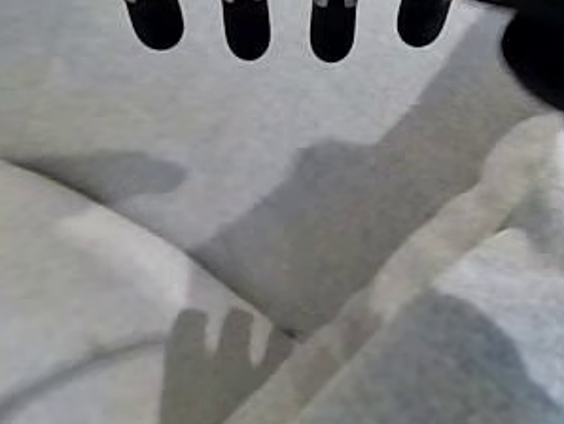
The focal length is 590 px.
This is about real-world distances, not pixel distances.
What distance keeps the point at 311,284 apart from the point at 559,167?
0.182 metres

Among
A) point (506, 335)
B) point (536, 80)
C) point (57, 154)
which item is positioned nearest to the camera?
point (536, 80)

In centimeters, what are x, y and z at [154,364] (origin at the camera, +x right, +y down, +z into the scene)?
(-5.0, 6.0, 24.1)

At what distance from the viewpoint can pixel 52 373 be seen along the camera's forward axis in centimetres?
21.5

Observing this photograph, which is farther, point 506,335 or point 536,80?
point 506,335

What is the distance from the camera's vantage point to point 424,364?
0.121 metres

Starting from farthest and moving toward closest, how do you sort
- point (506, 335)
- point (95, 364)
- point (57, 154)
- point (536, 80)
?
point (57, 154) > point (95, 364) > point (506, 335) > point (536, 80)

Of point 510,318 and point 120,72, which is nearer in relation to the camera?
point 510,318

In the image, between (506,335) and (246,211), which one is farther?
(246,211)

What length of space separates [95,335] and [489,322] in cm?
16.3

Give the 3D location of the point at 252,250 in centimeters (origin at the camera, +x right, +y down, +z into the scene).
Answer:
(-1.5, 2.0, 30.2)

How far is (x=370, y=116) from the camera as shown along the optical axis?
26.2cm

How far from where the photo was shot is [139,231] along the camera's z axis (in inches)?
11.37

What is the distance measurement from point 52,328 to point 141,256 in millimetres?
59

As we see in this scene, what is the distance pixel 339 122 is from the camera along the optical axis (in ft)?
0.873

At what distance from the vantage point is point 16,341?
0.707ft

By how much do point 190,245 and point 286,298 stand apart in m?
0.056

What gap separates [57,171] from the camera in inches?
11.43

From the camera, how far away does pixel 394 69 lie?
9.91 inches

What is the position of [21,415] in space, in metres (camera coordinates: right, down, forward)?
(-0.082, 0.065, 0.200)

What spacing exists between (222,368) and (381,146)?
0.120 meters

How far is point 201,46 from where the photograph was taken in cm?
25.5

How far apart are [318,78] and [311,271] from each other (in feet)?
0.322
